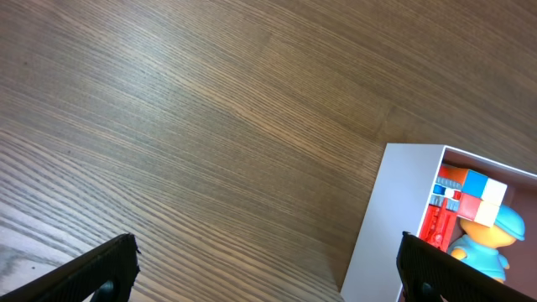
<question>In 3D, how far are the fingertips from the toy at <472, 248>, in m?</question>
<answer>0.329</answer>
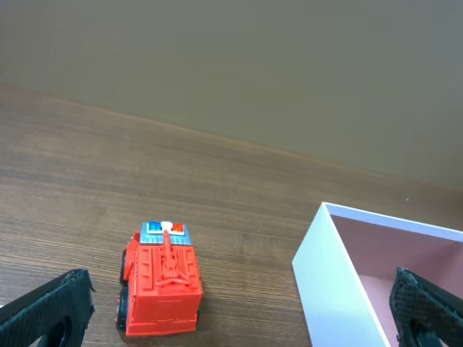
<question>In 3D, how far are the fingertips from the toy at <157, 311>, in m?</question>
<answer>0.149</answer>
